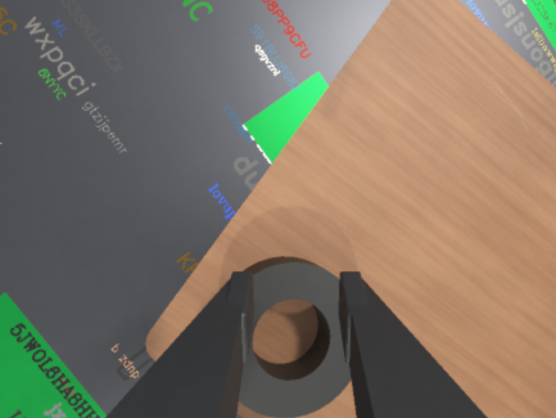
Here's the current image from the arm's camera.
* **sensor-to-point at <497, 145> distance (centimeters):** 22.9
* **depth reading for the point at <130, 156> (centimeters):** 19.8
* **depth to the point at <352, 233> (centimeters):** 21.7
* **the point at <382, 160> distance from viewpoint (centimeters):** 21.8
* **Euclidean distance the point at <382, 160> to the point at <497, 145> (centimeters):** 6.3
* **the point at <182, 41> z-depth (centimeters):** 20.0
